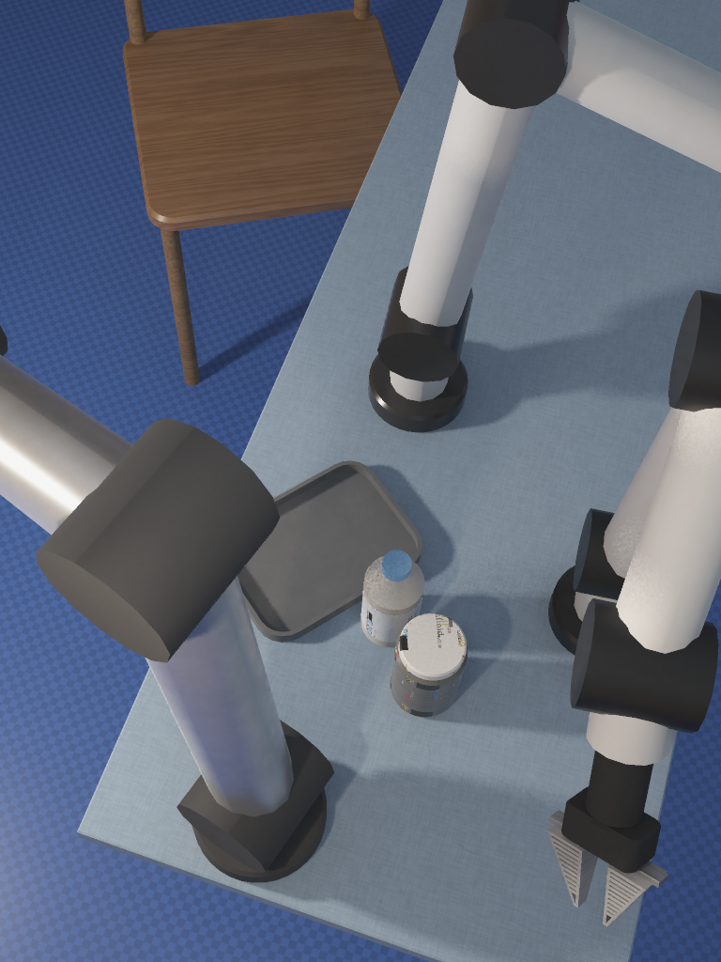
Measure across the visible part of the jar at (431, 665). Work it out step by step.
Actual size ≈ 7.1 cm
Edges: (393, 659), (462, 671)
Apparent size = √((462 - 393)² + (671 - 659)²) = 70 px
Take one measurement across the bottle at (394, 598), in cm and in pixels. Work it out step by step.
Actual size ≈ 6.1 cm
Edges: (362, 595), (420, 601)
Apparent size = √((420 - 362)² + (601 - 595)²) = 58 px
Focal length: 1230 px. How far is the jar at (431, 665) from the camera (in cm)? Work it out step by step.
Distance = focal length × actual size / apparent size = 1230 × 7.1 / 70 = 124.8 cm
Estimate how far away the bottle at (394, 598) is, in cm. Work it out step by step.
Distance = focal length × actual size / apparent size = 1230 × 6.1 / 58 = 129.4 cm
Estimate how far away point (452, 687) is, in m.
1.27
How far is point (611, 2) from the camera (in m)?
1.90
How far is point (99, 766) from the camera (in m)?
1.93
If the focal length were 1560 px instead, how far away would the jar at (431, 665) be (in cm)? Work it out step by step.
Distance = focal length × actual size / apparent size = 1560 × 7.1 / 70 = 158.2 cm
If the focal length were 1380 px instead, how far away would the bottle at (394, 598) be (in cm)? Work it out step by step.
Distance = focal length × actual size / apparent size = 1380 × 6.1 / 58 = 145.1 cm
